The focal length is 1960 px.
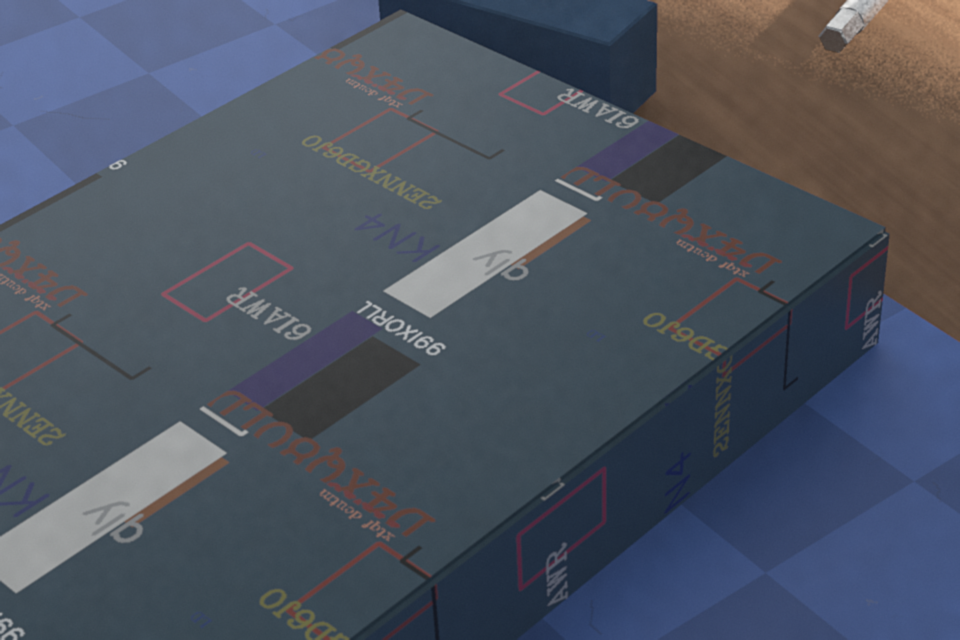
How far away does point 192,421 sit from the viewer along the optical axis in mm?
331

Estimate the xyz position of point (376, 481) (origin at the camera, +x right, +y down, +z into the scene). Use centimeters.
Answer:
(-1.7, 2.6, 31.7)

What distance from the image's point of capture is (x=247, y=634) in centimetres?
29.2

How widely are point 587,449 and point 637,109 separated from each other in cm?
15.5

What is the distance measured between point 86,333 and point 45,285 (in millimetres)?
18

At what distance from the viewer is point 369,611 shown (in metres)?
0.294

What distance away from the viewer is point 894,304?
1.283 ft

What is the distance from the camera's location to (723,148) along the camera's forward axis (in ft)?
1.454

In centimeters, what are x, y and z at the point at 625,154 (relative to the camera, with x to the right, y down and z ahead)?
(2.9, -3.3, 38.9)

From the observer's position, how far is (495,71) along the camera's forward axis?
416mm

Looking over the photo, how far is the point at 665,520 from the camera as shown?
34.6cm

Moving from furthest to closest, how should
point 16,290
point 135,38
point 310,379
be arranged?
point 135,38 > point 16,290 > point 310,379

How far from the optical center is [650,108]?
458 millimetres

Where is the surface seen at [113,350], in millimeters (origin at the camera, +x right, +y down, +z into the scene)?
(-65, 5, 347)

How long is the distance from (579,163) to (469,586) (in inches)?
4.33

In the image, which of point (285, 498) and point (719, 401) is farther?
point (719, 401)

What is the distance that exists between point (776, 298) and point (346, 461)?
85 millimetres

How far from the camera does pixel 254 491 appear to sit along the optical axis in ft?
1.038

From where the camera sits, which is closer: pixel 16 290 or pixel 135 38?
pixel 16 290

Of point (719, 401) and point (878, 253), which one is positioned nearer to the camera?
point (719, 401)

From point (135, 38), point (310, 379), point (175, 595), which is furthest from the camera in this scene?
point (135, 38)

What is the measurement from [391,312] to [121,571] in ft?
0.244

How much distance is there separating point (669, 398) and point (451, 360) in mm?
39
